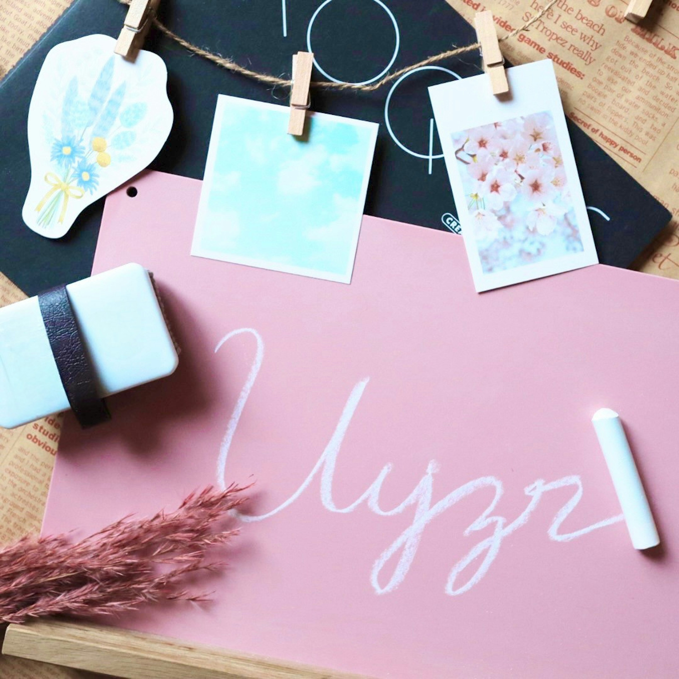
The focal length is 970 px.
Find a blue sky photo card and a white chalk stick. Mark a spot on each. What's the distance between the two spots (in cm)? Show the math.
Blue sky photo card: pixel (283, 191), depth ~ 40.7 cm
White chalk stick: pixel (626, 479), depth ~ 40.3 cm
Difference across the image ~ 18.7 cm
Depth difference = 40.7 - 40.3 = 0.4 cm
Distance = sqrt(difference across the image**2 + depth difference**2) = sqrt(18.7**2 + 0.4**2) = 18.7 cm
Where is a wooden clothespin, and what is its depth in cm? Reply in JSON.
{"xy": [491, 51], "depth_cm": 40.0}
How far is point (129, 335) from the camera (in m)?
0.39
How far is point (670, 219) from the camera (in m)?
0.41
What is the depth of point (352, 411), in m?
0.41
